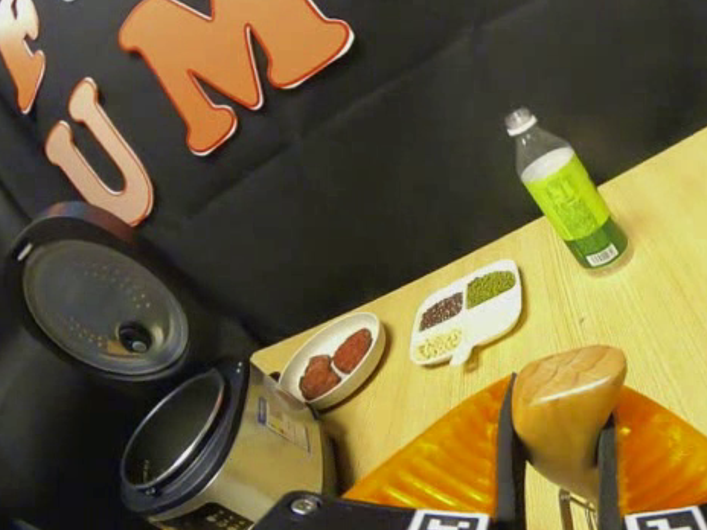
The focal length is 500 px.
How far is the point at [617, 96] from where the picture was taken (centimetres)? Roughly 58.4 cm from the viewpoint.
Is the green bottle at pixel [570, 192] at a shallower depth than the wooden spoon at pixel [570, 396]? no
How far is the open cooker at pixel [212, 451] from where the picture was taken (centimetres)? Depth: 39.4 cm.
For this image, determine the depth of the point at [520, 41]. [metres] The depth is 0.582 m.
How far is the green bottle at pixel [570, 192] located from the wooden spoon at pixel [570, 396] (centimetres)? About 38.3 cm.
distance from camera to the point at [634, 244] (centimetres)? Estimated at 47.1 cm.
